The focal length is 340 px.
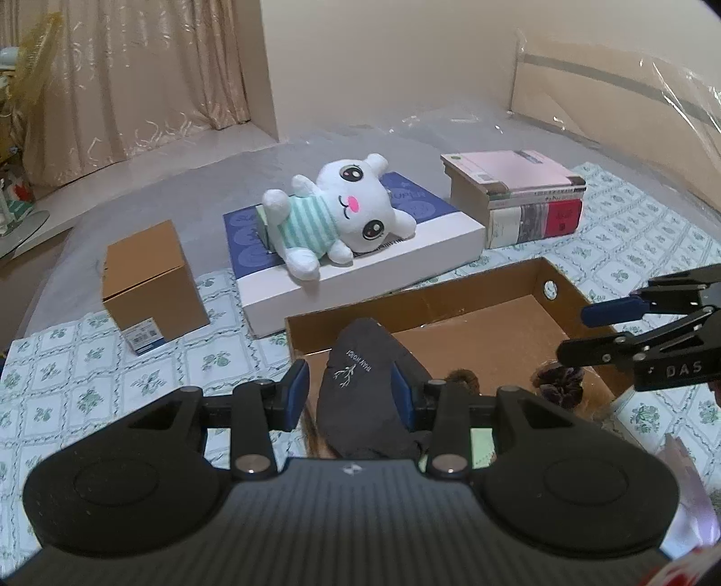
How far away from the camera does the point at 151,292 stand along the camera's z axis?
366 millimetres

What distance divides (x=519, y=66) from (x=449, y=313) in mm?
1634

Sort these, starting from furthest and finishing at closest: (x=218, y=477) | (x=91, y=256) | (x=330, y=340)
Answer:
(x=91, y=256)
(x=330, y=340)
(x=218, y=477)

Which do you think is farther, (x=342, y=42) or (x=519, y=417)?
(x=342, y=42)

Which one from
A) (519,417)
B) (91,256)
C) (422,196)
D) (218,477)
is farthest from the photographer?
(91,256)

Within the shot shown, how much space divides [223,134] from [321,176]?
134.0 centimetres

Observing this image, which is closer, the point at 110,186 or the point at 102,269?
the point at 102,269

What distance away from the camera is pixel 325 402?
29.8cm

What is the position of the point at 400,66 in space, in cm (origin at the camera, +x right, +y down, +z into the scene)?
(19.7, -88.2, 113.3)

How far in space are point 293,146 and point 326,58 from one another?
379 millimetres

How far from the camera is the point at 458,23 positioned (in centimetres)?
108.4

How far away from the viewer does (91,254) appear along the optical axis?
0.62 m

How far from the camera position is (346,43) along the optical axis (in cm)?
100.7

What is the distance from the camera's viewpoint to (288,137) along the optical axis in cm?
114.2

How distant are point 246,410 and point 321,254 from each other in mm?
335

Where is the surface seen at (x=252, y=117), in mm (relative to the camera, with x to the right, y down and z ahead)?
(-518, -880, 1549)

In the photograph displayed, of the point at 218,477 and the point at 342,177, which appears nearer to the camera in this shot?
the point at 218,477

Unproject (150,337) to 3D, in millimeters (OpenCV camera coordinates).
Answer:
(-270, 70, 392)

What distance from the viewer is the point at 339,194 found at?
1.283 ft

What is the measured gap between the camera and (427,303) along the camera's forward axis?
0.39 metres

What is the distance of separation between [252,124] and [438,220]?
141.4cm

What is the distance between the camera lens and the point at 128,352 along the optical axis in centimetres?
39.5

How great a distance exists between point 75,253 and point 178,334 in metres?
0.53
